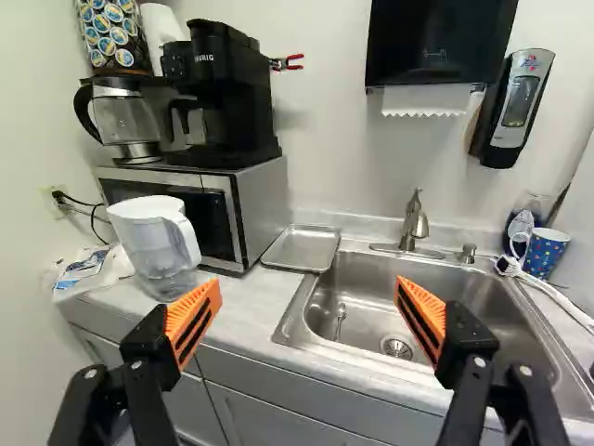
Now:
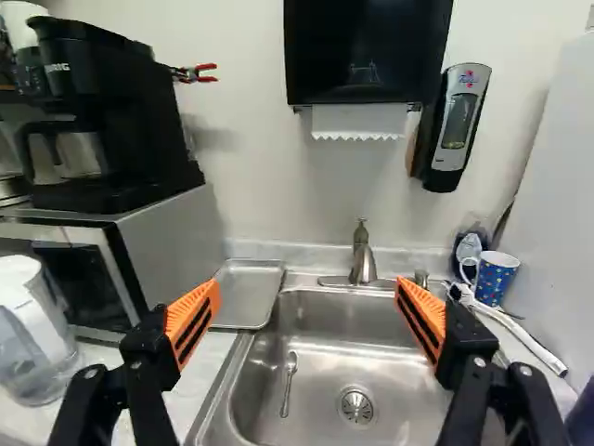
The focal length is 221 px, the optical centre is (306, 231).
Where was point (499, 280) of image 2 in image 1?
[548, 253]
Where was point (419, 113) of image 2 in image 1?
[482, 94]
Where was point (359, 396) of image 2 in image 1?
[400, 343]
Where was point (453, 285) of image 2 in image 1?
[501, 258]
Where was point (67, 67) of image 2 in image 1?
[212, 58]
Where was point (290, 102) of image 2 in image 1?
[366, 84]
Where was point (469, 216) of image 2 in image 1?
[524, 195]
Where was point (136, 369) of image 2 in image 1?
on the gripper
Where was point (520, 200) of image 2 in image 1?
[577, 180]
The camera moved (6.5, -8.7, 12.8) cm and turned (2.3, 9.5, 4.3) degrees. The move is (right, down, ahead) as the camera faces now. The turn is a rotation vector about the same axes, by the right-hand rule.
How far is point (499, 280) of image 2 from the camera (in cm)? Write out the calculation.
In image 1: (548, 253)
Lens distortion: too large to triangulate
Depth ≈ 57.4 cm
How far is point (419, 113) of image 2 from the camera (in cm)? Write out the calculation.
In image 1: (482, 94)
Lens distortion: small
Corrected for the turn = (482, 94) rotated by (-2.3, -9.5, -4.3) degrees = (417, 109)
Parallax in y = 109 - 113 = -4 px, too small to triangulate
Depth ≈ 60.1 cm
